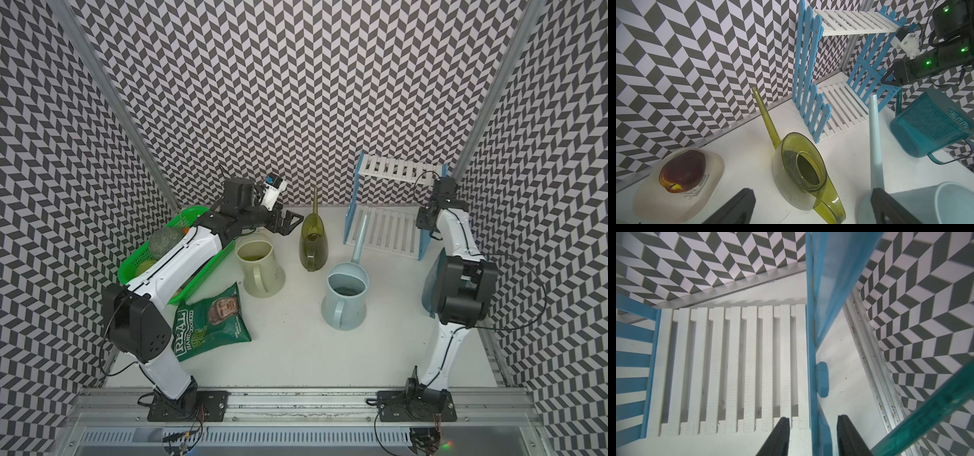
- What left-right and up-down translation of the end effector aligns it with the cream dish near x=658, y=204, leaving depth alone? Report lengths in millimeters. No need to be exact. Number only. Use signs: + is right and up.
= -324, -203
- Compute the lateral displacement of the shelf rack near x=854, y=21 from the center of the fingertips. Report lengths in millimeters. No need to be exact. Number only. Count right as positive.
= +138
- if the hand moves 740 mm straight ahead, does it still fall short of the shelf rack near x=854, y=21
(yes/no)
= no
